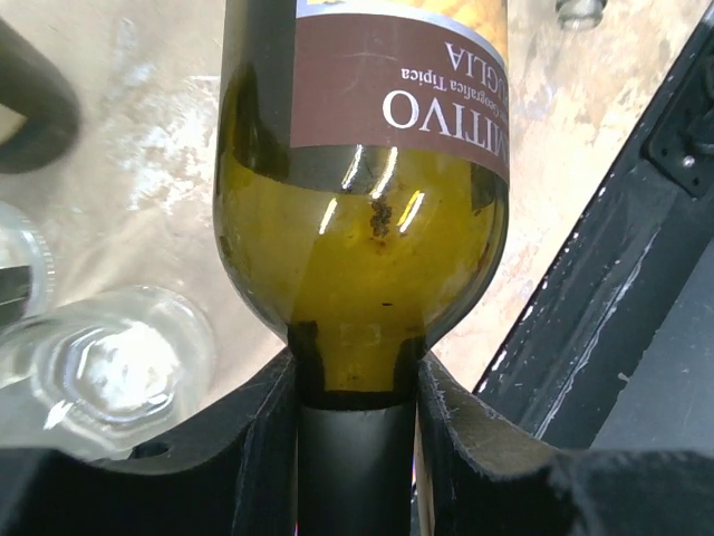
(1) Is pixel (456, 207) further away from the camera than pixel (626, 158)? Return a boolean.
Solution: False
(2) Distance of pixel (500, 288) relative to pixel (456, 207)?
Solution: 0.281 m.
(3) Is pixel (696, 332) more in the foreground than pixel (49, 394)? Return a boolean.
Solution: False
(4) Estimate depth: pixel (500, 288).
Solution: 0.362 m.
(5) I need to know if pixel (480, 369) is closer than 0.9 m to the camera. Return a boolean.
Solution: True
(6) How far into the scene is pixel (703, 309), counting from the camera?
Solution: 0.393 m.
(7) Find the distance between pixel (703, 309) and pixel (696, 332).
Solution: 0.020 m.
